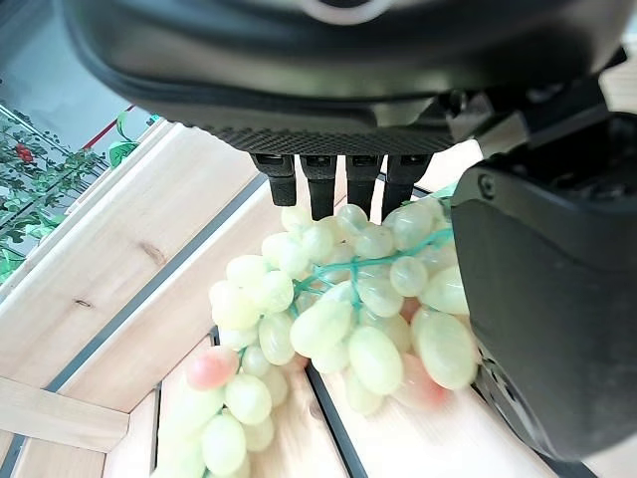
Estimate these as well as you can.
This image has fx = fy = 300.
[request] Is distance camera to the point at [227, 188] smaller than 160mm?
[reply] no
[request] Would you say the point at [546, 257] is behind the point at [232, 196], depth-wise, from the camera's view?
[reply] no
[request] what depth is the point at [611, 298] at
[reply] 46mm
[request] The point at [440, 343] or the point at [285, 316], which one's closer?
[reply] the point at [440, 343]
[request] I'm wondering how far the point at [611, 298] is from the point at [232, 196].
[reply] 265mm
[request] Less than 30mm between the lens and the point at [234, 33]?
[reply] no
